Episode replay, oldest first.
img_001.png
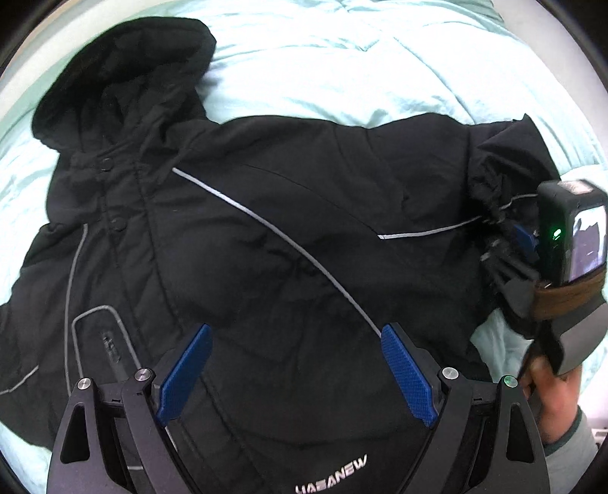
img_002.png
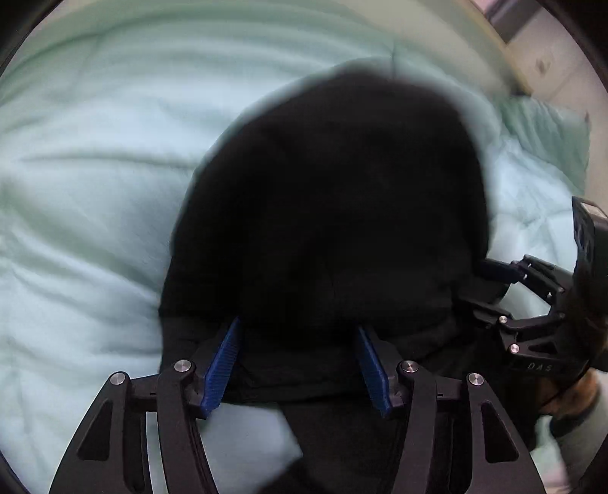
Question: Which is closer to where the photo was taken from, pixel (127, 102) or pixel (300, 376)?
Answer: Comparing pixel (127, 102) with pixel (300, 376), the nearer to the camera is pixel (300, 376).

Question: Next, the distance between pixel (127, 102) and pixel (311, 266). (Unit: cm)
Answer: The straight-line distance between pixel (127, 102) and pixel (311, 266) is 25.5cm.

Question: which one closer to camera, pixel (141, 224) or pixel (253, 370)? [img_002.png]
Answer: Of pixel (141, 224) and pixel (253, 370), the shallower in depth is pixel (253, 370).

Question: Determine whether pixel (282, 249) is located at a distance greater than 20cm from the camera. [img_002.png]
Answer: nope

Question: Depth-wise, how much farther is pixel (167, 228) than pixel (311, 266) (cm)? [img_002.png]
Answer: The extra depth of pixel (167, 228) over pixel (311, 266) is 3.6cm.

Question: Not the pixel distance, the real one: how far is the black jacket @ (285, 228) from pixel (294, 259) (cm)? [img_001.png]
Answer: The vector from the black jacket @ (285, 228) to pixel (294, 259) has a length of 2.7cm.

